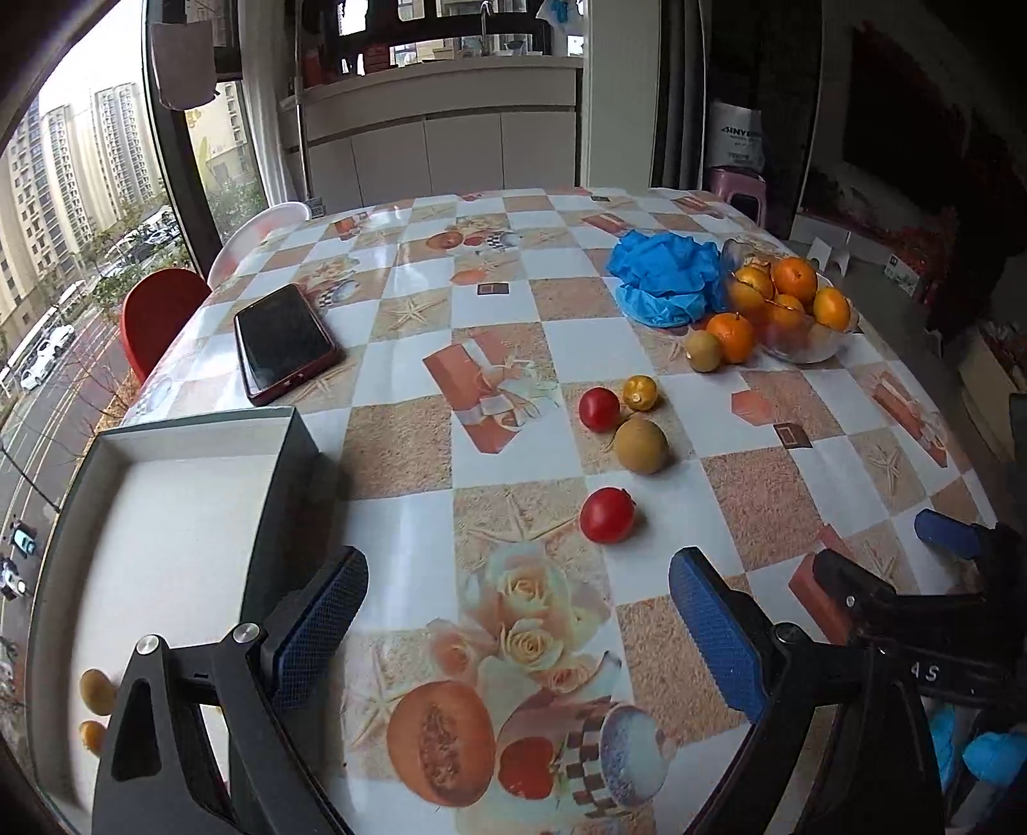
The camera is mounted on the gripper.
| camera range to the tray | 6.2 inches |
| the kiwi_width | 1.0 inches |
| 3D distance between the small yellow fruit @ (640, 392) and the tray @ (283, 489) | 7.4 inches |
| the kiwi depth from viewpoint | 6.9 inches |
